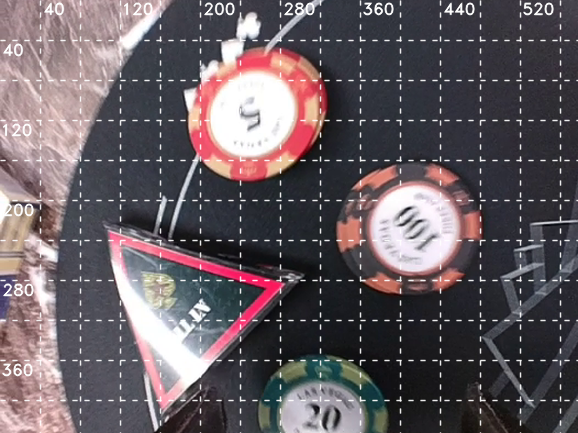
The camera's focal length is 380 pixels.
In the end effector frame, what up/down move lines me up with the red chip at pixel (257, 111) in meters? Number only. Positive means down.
-0.071
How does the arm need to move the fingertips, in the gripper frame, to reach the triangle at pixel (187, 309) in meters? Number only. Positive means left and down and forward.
[0.048, -0.017, 0.022]
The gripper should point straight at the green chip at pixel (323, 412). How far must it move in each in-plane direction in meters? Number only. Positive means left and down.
[0.006, 0.010]
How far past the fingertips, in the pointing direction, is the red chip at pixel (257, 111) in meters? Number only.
0.047
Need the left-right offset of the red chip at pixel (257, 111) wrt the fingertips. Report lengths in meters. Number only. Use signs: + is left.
0.025
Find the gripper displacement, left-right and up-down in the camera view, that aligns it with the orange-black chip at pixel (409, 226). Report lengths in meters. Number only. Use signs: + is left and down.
[-0.019, -0.038]
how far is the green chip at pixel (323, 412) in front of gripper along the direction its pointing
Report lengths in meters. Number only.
0.007
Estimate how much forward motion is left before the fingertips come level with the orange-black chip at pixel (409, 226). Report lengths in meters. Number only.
0.037
